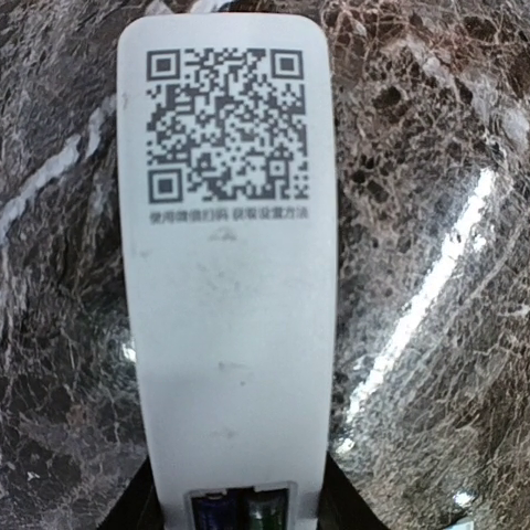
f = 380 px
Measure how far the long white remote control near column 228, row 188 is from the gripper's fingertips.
roughly 0.07 meters

